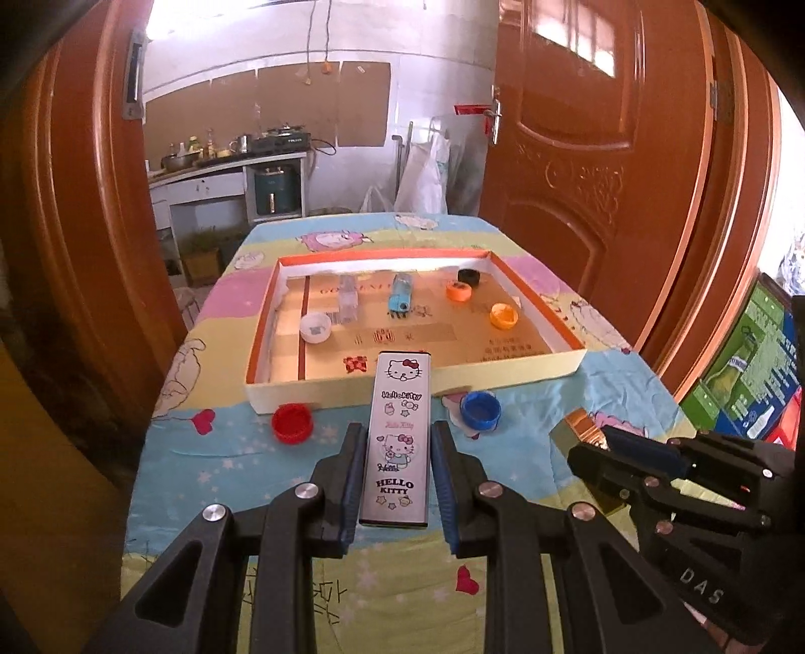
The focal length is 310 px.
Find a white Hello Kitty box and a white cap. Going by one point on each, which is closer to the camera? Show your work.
White Hello Kitty box: pixel (400, 433), depth ≈ 11.7 cm
White cap: pixel (316, 327), depth ≈ 27.6 cm
Depths: 11.7 < 27.6
Answer: white Hello Kitty box
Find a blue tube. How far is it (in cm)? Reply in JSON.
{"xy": [401, 297], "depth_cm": 32.6}
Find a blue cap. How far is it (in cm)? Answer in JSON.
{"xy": [481, 408], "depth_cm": 23.4}
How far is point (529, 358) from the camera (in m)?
0.240
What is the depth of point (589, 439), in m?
0.129
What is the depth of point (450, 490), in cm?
8.0
